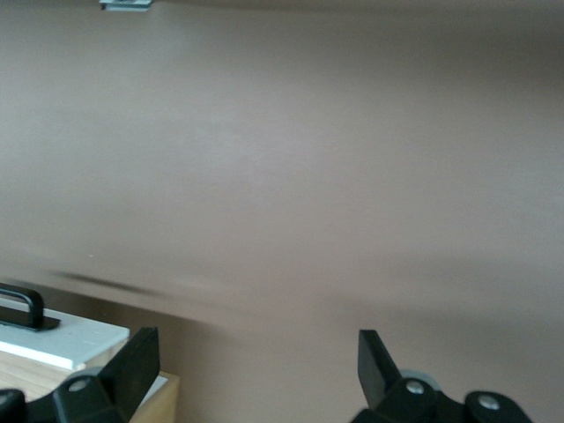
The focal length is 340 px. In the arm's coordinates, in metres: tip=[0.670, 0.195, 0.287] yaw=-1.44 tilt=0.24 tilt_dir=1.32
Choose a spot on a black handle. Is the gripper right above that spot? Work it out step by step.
Black handle: pixel (35, 308)
Going straight down, the gripper lands at: (321, 253)
Offset right in the picture: about -0.281 m
Offset up in the picture: about -0.042 m
Picture right, in the arm's axes = (cos(yaw), sin(yaw)) = (cos(-1.44), sin(-1.44)) = (0.130, -0.991)
Picture up, in the arm's axes = (-sin(yaw), cos(yaw)) = (0.991, 0.130)
Move = offset right * picture right + offset up * picture up = -0.281 * (0.130, -0.991) + (-0.042) * (0.991, 0.130) = (-0.078, 0.273) m
New position = tip + move = (0.670, 0.195) + (-0.078, 0.273) = (0.592, 0.468) m
Distance to move = sqrt((-0.078)^2 + 0.273^2) = 0.284 m
Lined up (within 0.02 m)? 0.284 >= 0.02, so no
